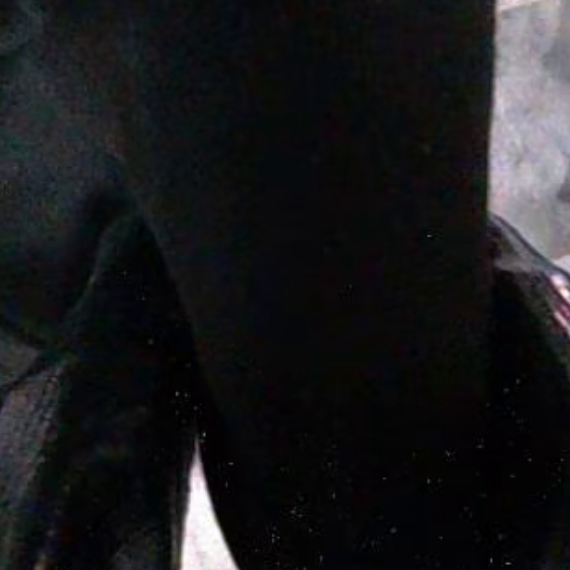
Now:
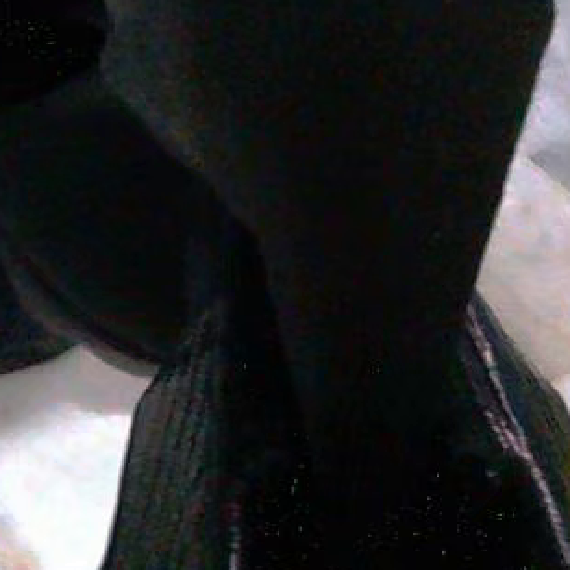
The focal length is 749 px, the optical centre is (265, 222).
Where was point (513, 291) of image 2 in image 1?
hidden
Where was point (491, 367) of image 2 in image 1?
on the gripper
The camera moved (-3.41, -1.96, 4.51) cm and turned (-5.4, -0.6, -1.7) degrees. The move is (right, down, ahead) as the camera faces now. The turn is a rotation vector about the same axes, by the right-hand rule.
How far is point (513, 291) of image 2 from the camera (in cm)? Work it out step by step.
In image 1: hidden, so can't triangulate
Estimated depth ≈ 73.0 cm
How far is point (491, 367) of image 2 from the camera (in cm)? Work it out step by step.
In image 1: it moves with the camera, so can't triangulate
Estimated depth ≈ 6.5 cm
